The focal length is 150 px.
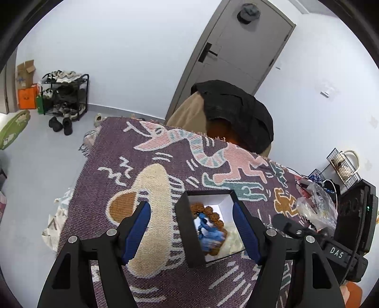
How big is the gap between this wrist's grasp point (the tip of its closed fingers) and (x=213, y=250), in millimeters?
124

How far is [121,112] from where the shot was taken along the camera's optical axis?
153.1 centimetres

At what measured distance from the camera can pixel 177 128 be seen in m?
0.40

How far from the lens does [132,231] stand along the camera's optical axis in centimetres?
7.8

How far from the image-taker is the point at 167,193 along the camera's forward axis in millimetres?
277

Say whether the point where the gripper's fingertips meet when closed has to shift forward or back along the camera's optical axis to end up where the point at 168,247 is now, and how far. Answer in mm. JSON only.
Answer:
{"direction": "forward", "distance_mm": 74}

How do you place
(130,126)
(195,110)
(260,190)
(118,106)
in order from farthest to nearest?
1. (118,106)
2. (195,110)
3. (260,190)
4. (130,126)

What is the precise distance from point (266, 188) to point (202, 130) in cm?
34.2

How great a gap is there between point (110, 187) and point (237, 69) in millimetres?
1664

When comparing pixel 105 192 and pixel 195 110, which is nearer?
pixel 105 192

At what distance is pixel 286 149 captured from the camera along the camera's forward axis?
1.07m

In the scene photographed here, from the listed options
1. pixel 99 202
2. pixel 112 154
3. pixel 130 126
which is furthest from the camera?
pixel 130 126

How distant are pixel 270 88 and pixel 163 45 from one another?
1215mm

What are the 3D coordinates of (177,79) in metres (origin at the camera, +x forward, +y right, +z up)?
(1.352, -0.147, 0.905)

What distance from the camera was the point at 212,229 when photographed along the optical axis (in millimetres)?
206

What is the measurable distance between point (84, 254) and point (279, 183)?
592mm

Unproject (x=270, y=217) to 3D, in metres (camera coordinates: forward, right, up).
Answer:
(0.342, 0.220, -0.147)

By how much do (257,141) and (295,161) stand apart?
59.3cm

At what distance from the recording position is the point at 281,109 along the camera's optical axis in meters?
1.14

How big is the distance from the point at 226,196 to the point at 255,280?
195mm

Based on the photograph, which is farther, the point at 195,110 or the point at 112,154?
the point at 195,110

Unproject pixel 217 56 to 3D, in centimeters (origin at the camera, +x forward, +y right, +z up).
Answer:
(117.8, 26.9, 111.7)

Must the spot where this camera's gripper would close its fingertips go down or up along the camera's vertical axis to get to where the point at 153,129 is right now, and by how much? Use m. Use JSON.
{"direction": "up", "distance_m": 0.126}

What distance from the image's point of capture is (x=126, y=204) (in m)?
0.22

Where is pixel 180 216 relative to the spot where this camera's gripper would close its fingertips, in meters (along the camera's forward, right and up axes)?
(0.101, -0.017, -0.051)

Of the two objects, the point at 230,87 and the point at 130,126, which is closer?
the point at 130,126

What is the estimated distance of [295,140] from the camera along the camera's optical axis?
97.6 cm
